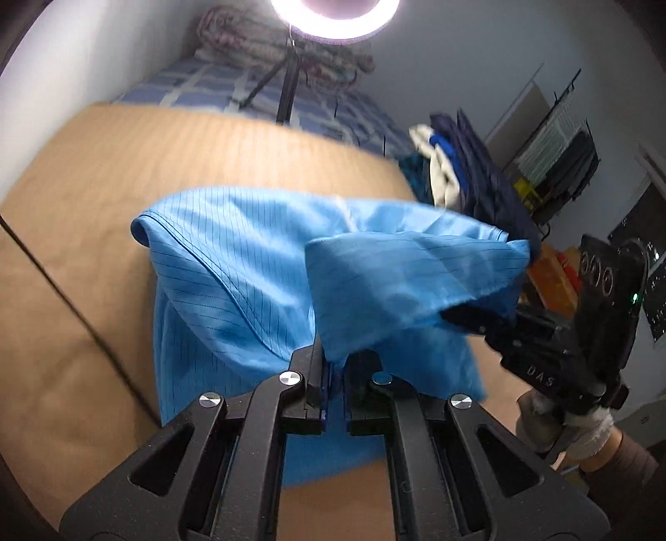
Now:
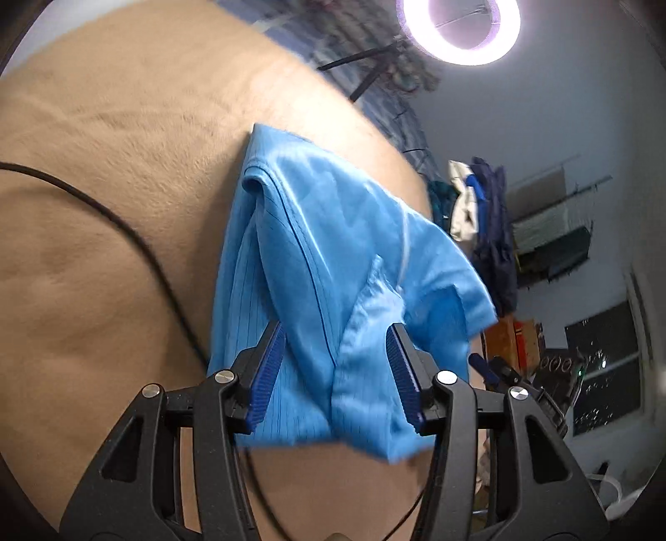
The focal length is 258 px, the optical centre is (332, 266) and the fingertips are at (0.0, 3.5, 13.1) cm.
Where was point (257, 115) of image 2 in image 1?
[171, 192]
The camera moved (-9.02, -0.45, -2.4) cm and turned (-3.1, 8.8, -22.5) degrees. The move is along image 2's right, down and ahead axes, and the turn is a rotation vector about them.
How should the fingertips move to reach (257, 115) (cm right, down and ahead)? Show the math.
Match in image 1: (171, 192)
Lens distortion: too large to triangulate
Depth by eye ≈ 23.6 cm
Right of the camera ≈ -8.2 cm
Down from the camera ≈ -16.4 cm
From the fingertips = (right, down, depth) − fingertips = (-8.2, -16.4, 23.6) − (0.0, 3.5, 13.1) = (-8.2, -19.9, 10.5) cm
If I closed now, would that point be between the fingertips? no
